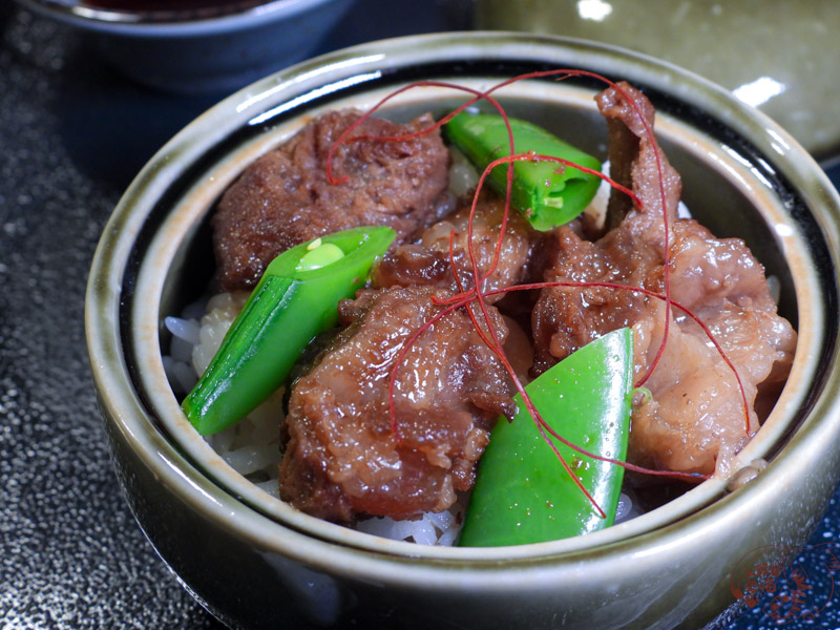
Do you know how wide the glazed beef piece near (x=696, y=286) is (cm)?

3.3 cm

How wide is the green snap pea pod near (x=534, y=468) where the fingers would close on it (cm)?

1.8 cm

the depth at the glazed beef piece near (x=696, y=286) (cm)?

18.5 cm

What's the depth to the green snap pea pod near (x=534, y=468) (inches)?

6.6 in

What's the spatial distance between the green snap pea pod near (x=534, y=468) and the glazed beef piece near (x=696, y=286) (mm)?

37 mm

